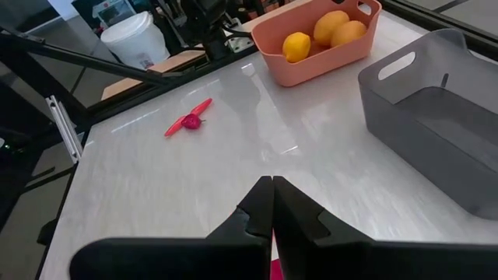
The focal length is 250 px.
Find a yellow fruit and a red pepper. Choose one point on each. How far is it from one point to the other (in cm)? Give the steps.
Yellow fruit: at (296, 47), depth ≈ 45.8 cm
Red pepper: at (199, 109), depth ≈ 49.4 cm
Offset in the image plane ≈ 21.3 cm
Depth offset = 49.4 - 45.8 = 3.6 cm
Straight-line distance = √(offset in the image plane² + depth offset²) = √(21.3² + 3.6²) = 21.6 cm
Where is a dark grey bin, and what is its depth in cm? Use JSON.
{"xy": [431, 105], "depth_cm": 33.9}
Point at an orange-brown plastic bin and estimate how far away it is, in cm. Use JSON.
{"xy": [298, 19], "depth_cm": 50.2}
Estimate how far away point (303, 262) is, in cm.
6.5
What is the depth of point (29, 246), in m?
1.634
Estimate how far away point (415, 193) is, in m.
0.276
